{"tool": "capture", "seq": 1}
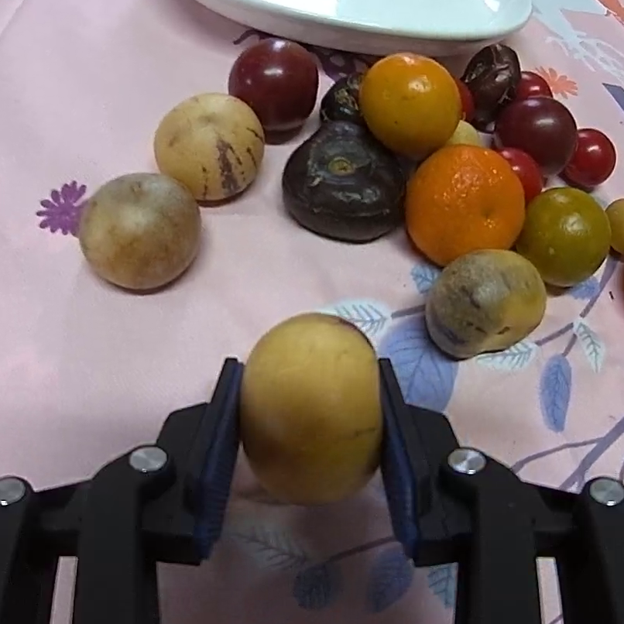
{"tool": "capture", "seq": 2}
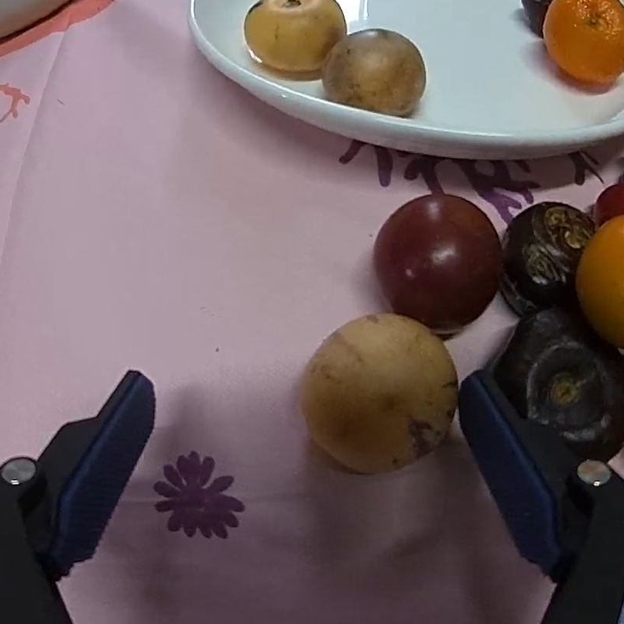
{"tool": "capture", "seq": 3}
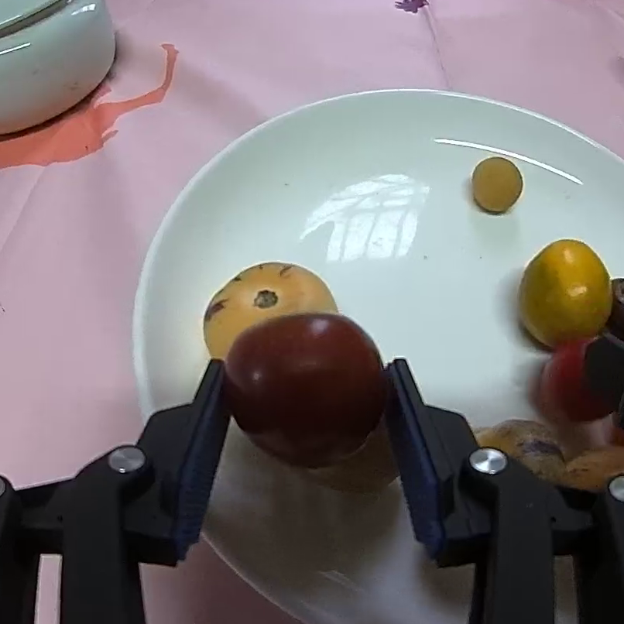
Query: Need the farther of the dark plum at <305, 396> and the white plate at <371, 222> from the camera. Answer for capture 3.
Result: the white plate
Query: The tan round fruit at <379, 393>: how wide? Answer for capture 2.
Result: 4.1cm
